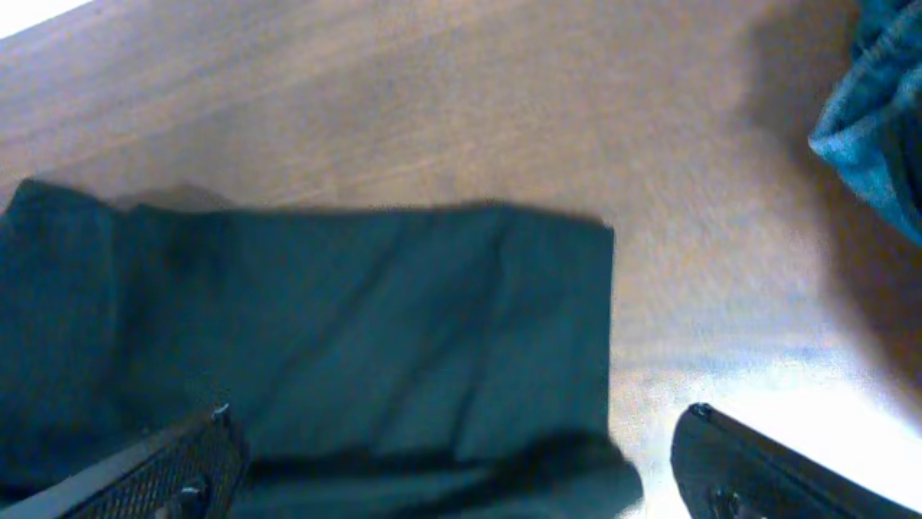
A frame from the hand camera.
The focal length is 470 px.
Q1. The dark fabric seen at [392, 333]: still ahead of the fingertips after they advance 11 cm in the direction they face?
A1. yes

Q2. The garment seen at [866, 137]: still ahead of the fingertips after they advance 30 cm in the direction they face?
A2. no

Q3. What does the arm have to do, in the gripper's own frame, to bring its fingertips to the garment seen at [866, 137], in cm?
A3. right 20.8; up 2.9; forward 17.1

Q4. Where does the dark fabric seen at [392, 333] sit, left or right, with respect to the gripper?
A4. left

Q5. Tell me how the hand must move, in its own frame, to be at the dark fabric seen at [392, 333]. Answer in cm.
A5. left 4.6; down 11.2; forward 20.3

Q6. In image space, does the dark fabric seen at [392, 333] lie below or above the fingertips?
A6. above

